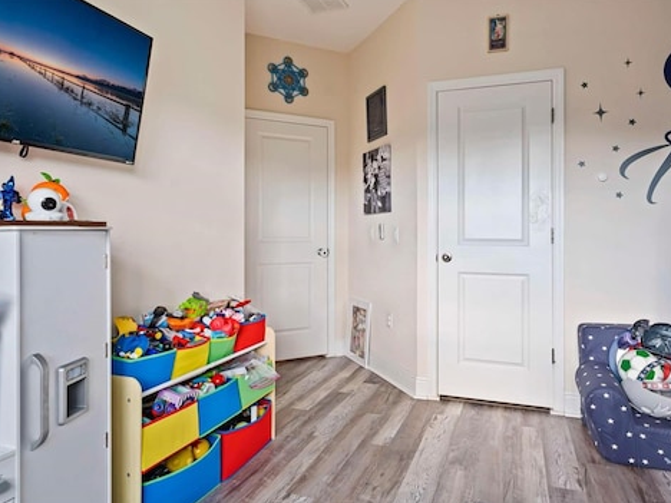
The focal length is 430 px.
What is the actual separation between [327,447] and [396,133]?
210 cm

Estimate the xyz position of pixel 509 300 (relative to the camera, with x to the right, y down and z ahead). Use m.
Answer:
(1.09, 0.30, 2.61)

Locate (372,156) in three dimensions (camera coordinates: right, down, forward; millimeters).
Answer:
(301, -754, 3447)

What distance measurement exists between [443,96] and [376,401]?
203 centimetres

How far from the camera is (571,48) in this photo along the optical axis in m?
2.43

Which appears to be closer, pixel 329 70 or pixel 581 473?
pixel 581 473

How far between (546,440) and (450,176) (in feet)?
5.32

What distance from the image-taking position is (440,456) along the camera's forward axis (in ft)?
6.83

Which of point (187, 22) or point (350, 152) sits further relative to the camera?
point (350, 152)

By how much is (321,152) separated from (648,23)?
2.45 meters

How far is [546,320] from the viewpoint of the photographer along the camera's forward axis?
2.52 metres

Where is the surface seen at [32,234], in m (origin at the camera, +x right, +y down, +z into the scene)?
(-0.81, -0.05, 1.26)

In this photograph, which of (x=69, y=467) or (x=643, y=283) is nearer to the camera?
(x=69, y=467)

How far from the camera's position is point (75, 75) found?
1.63 meters

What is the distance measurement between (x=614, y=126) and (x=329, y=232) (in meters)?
2.31

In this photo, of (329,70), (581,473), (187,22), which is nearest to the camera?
(581,473)

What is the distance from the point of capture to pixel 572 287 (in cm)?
245

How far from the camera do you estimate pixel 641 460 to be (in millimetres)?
1872

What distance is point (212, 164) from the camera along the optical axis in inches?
94.5

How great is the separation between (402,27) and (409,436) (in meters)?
2.65

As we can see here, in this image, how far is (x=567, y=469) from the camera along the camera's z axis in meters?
1.91

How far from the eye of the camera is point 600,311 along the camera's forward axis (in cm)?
240

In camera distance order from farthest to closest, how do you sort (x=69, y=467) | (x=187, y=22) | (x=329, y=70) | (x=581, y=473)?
1. (x=329, y=70)
2. (x=187, y=22)
3. (x=581, y=473)
4. (x=69, y=467)
